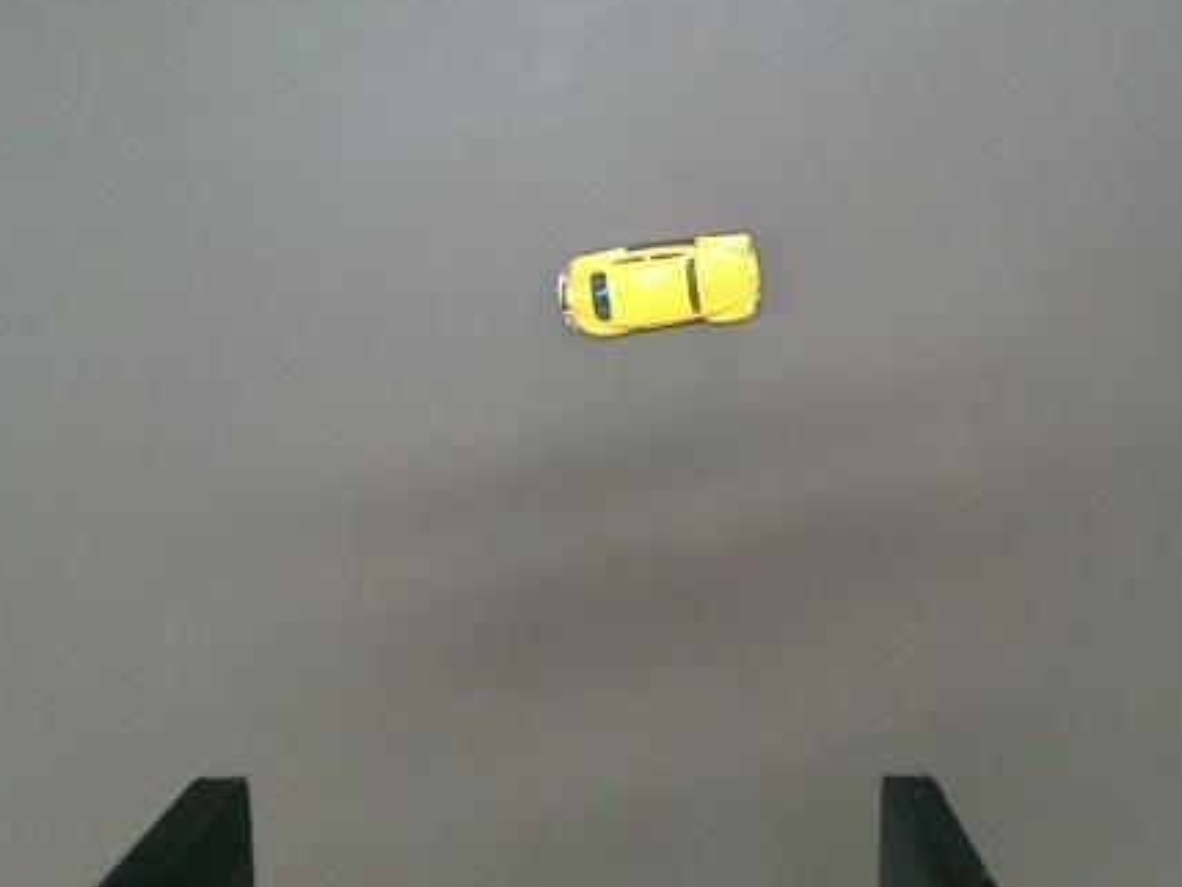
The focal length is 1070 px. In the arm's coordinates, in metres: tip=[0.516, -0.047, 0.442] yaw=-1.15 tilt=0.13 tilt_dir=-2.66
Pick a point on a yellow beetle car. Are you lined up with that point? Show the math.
Yellow beetle car: pixel (657, 285)
Where the gripper would land: (611, 335)
Offset right in the image ≈ 0.025 m
Offset up in the image ≈ 0.028 m
Image right, in the arm's axes = (cos(yaw), sin(yaw)) = (cos(-1.15), sin(-1.15)) = (0.408, -0.913)
Image up, in the arm's axes = (-sin(yaw), cos(yaw)) = (0.913, 0.408)
Move = offset right * image right + offset up * image up = 0.025 * (0.408, -0.913) + 0.028 * (0.913, 0.408) = (0.036, -0.011) m
Goal = tip + move = (0.516, -0.047) + (0.036, -0.011) = (0.552, -0.058) m
Length of the move = sqrt(0.036^2 + (-0.011)^2) = 0.038 m
Lined up (within 0.02 m)? 0.038 >= 0.02, so no
